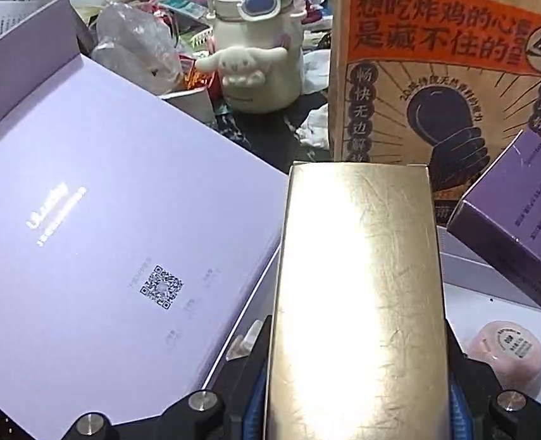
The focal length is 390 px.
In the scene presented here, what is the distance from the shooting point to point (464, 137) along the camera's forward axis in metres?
0.213

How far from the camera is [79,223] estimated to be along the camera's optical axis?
0.210 meters

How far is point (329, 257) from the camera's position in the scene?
0.101 meters

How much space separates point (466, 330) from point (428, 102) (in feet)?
0.512

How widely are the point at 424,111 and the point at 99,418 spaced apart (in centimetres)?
21.5

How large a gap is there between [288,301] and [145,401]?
128 millimetres

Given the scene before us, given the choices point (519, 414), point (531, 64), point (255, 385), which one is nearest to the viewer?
point (519, 414)

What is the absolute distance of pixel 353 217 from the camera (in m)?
0.107

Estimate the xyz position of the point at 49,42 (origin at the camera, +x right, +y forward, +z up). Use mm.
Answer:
(-174, 237, 130)

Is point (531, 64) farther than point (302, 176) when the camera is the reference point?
Yes

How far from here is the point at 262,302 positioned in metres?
0.232

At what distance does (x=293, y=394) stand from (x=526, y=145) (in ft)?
0.337

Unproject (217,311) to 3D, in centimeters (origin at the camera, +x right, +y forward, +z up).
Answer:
(-3.0, 20.9, -5.0)

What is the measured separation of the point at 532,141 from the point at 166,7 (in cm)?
60.0

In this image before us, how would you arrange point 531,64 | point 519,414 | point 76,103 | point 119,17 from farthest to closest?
point 119,17, point 76,103, point 531,64, point 519,414

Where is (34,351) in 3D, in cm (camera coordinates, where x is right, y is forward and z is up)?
(-13.0, 17.1, -6.7)

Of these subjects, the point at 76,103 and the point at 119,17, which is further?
the point at 119,17

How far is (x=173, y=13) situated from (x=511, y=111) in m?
0.521

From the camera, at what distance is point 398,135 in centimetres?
22.2

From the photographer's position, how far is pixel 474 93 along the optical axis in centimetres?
19.2

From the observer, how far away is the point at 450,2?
15.6 cm

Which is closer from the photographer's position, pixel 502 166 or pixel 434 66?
pixel 502 166

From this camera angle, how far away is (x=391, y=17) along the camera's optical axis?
168mm
